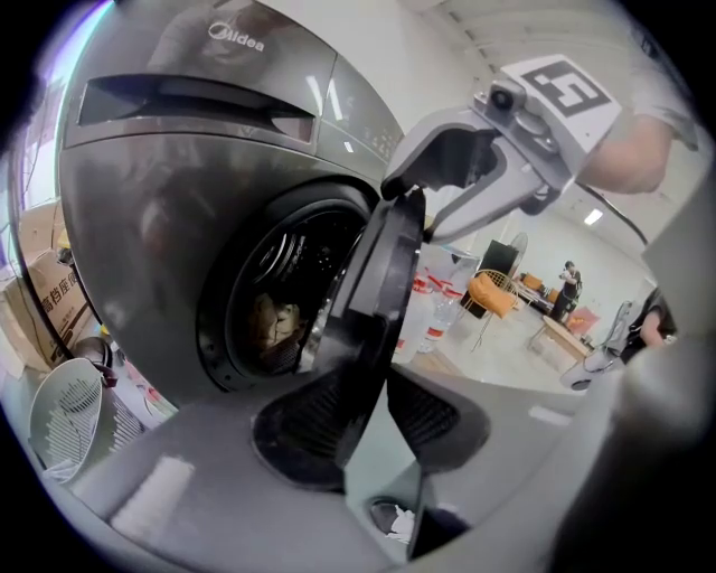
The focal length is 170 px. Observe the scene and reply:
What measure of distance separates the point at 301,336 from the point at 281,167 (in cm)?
37.3

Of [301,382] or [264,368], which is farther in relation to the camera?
[264,368]

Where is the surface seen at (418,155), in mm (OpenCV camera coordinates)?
(47, -106, 113)

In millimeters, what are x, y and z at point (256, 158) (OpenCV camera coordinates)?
(-88, -106, 108)

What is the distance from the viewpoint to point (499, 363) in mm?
1337

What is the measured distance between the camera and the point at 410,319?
705mm

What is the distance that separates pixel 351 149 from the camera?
18.7 centimetres

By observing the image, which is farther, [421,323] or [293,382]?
[421,323]

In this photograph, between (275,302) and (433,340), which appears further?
(433,340)

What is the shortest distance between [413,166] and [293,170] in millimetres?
115

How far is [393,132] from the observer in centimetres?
24.5

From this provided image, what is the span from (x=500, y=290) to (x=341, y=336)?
188.9 centimetres

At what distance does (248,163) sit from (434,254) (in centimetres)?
129.9

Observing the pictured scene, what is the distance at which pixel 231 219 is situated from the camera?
11.8cm

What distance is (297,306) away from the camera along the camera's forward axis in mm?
575

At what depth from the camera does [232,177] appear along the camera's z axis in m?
0.101

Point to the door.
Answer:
[385,280]

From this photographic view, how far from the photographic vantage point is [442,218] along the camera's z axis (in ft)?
0.344
